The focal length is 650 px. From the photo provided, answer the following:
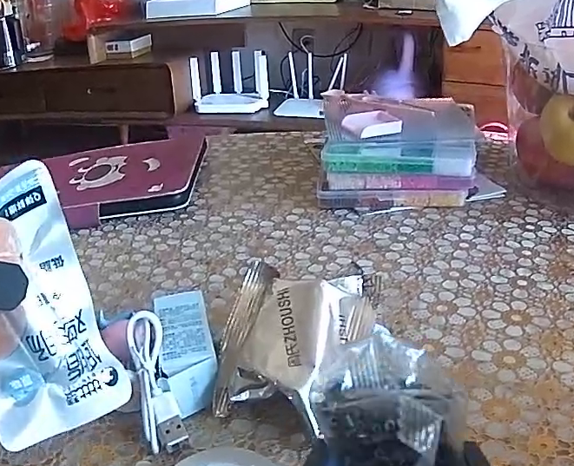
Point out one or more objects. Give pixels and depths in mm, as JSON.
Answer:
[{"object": "white snack packet", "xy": [29, 310], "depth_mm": 258}, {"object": "foil wrapper", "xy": [293, 336], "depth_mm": 324}]

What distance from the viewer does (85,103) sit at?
2167mm

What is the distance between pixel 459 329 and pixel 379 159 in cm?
20.0

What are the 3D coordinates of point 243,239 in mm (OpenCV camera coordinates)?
(-35, 5, 526)

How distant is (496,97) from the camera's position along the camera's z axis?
1.609 m

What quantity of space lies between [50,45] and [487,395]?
2446mm

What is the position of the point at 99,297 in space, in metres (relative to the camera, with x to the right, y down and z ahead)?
(-0.140, 0.044, 0.465)

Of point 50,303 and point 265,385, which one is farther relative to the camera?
point 265,385

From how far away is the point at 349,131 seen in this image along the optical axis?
1.903ft

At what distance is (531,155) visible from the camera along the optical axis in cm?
56.4

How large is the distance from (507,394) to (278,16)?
1676 mm

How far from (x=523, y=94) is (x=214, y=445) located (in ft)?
1.423

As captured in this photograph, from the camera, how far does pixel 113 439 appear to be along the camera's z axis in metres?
0.328

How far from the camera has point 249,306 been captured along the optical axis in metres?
0.360

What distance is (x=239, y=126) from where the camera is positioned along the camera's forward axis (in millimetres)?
1988

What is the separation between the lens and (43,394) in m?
0.262

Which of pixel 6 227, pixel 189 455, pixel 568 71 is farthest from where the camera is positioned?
pixel 568 71

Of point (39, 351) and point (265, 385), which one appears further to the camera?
point (265, 385)
